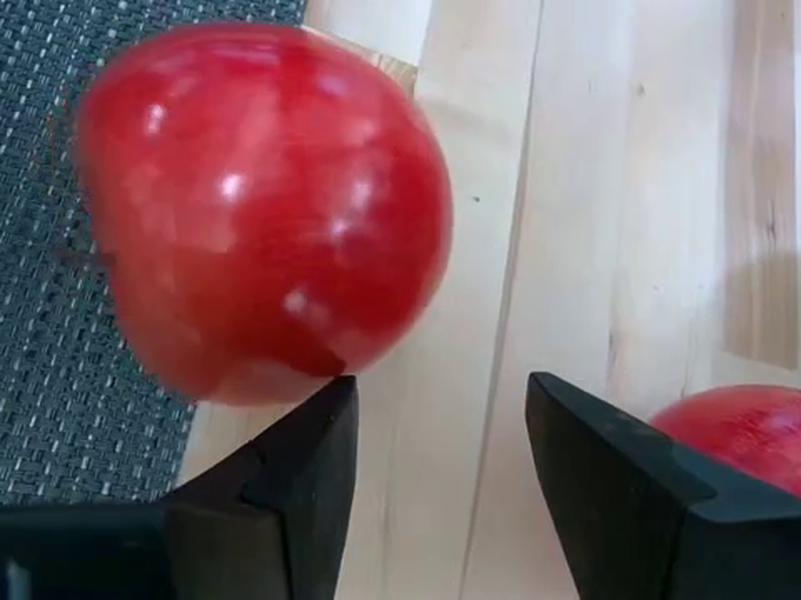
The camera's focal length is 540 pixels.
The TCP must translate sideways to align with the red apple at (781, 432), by 8.2 centimetres to the right.
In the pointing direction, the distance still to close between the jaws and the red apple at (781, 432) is 1.2 centimetres.
